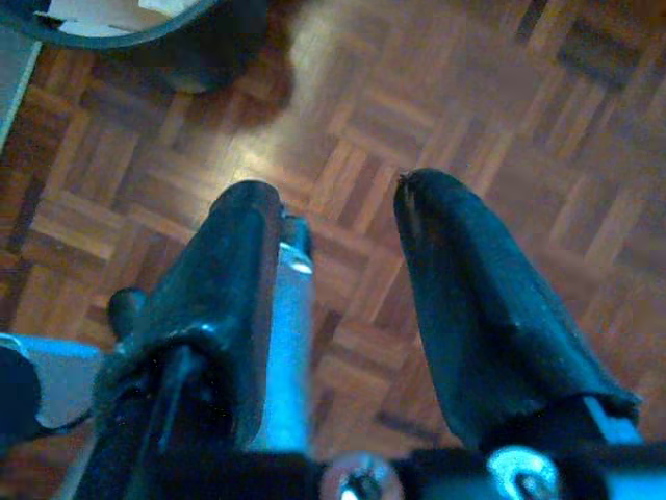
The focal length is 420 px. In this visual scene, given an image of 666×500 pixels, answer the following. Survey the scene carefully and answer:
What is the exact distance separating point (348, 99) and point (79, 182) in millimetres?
429

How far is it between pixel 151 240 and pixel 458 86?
0.532 metres

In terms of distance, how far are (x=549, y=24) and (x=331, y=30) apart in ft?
1.106

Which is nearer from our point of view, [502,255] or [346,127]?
[502,255]

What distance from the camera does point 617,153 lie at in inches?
26.57

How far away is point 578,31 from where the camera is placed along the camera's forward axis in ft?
2.130

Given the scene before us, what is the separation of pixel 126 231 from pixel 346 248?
0.341 metres

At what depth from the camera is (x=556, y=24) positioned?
647 millimetres

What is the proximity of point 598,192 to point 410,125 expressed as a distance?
0.328 metres

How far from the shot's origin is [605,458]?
2.22 inches

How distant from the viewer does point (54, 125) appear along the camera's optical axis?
629mm

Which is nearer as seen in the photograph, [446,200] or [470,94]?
[446,200]

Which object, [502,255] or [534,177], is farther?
[534,177]

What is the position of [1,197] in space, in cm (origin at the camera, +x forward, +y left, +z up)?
(63.9, 50.4, 7.3)

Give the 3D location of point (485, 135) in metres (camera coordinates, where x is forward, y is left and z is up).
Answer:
(0.665, -0.240, 0.173)

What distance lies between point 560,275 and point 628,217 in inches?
5.62

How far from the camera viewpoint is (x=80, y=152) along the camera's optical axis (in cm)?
63.5

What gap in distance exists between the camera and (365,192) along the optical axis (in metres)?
0.662

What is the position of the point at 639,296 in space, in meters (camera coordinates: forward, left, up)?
(0.703, -0.512, -0.085)

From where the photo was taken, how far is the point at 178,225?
653 millimetres

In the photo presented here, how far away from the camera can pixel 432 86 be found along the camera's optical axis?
0.650 metres
